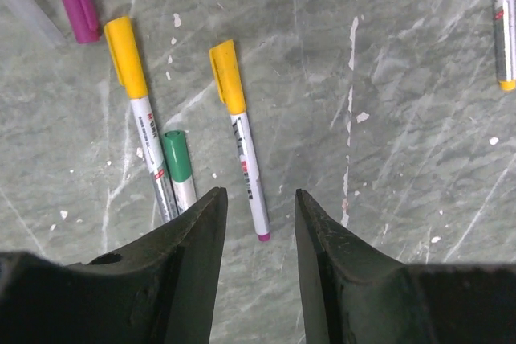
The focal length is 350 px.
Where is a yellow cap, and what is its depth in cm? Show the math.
Position in the image: (119, 32)
Edge pixels: (115, 19), (134, 98)
Span in the image = sqrt((134 - 115)^2 + (98 - 19)^2) = 81 px
True span: about 4.0 cm
Distance from the camera = focal length * true span / span in the image = 350 * 4.0 / 81 = 17.3 cm
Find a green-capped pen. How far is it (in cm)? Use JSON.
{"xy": [177, 158], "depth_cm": 21.0}
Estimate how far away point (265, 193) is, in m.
0.24
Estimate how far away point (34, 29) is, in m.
0.17
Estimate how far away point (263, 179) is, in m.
0.24
